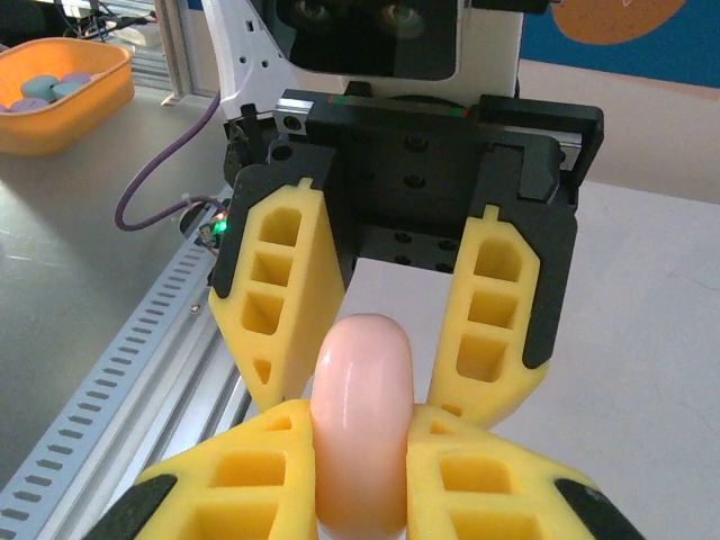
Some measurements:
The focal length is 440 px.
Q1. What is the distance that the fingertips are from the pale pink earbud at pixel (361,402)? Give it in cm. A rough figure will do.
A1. About 2cm from the pale pink earbud at pixel (361,402).

